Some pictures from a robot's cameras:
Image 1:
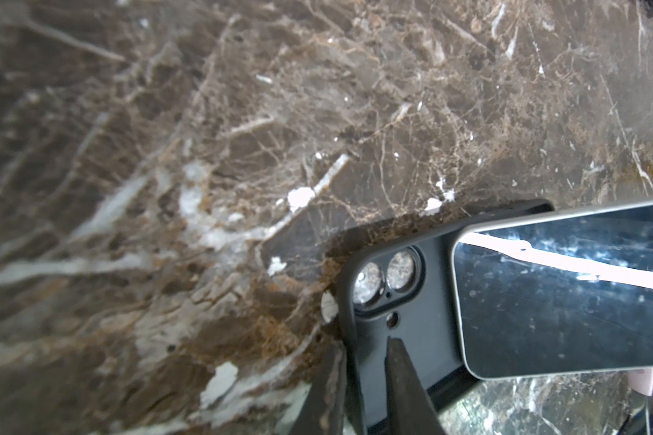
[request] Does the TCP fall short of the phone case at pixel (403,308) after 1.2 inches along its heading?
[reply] No.
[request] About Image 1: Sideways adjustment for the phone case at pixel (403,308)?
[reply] 0.7 inches right.
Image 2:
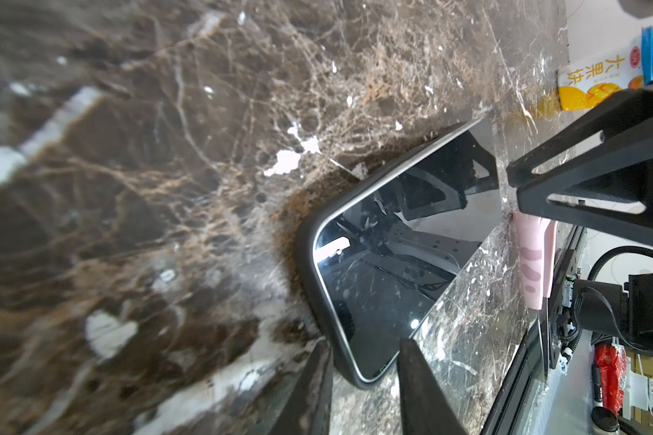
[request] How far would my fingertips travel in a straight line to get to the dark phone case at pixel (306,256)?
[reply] 1.6 inches.
